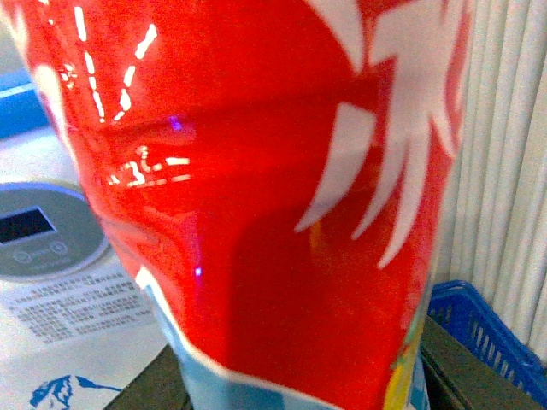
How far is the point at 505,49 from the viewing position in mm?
368

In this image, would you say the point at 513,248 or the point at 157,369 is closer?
the point at 157,369

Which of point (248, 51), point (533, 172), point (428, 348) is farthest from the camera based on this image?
point (533, 172)

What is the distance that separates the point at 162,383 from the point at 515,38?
45.7 cm

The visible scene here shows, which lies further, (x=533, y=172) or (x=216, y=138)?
(x=533, y=172)

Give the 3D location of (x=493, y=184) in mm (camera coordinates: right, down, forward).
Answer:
(301, -34, 462)

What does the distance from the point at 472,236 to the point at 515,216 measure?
0.119m

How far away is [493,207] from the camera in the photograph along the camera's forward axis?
481 millimetres

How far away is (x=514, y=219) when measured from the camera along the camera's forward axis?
1.478ft

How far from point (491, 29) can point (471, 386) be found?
438 millimetres

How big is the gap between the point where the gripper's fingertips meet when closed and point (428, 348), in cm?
3.9

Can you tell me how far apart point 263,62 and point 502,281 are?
0.603 metres

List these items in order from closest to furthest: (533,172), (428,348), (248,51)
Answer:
(248,51)
(428,348)
(533,172)

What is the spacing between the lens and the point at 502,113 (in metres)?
0.404

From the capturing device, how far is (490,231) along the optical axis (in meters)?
0.507

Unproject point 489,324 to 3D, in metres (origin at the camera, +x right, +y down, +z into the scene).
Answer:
(0.353, 0.189, 0.552)

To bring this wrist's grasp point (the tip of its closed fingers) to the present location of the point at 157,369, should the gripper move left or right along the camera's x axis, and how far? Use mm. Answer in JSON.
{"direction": "left", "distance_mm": 30}

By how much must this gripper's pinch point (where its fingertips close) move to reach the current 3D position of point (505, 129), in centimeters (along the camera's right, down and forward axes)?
(27.5, -12.0, 31.1)

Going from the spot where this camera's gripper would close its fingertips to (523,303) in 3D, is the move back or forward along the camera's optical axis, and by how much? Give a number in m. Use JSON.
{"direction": "forward", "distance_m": 0.384}

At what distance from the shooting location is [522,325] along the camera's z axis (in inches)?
19.84

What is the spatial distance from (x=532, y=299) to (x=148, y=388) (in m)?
0.559

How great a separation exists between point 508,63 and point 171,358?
0.455m

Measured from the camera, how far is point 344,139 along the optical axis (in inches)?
2.14

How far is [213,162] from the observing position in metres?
0.053

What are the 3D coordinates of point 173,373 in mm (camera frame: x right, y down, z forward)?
(-19, 31, 64)

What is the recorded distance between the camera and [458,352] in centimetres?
7.1
